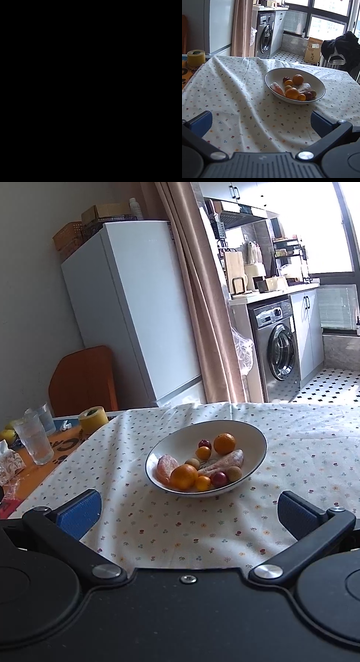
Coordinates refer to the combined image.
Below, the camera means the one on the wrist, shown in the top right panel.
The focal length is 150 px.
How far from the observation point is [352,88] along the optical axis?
1.921 ft

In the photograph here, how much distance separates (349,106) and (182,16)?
4.106 ft

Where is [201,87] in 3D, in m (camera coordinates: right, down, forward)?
(-0.226, -0.003, 0.450)

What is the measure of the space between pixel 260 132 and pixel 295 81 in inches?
10.08

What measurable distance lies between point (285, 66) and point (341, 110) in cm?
33.2

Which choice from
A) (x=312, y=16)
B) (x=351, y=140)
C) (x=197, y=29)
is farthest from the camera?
(x=312, y=16)

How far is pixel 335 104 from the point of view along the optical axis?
483 mm

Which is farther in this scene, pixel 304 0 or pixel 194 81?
pixel 304 0

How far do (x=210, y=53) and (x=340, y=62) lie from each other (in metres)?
1.17

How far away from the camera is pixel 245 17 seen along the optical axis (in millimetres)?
1296

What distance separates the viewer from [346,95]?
21.17 inches

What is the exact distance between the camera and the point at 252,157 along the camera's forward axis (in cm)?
6.0

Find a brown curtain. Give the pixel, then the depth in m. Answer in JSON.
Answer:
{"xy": [241, 2], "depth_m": 1.173}

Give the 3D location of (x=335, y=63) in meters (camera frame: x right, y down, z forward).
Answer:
(0.633, -0.237, 1.349)

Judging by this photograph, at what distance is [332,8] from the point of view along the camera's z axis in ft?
7.92

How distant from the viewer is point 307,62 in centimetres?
270.6

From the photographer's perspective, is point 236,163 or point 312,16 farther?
point 312,16

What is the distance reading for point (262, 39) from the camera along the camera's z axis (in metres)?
1.99
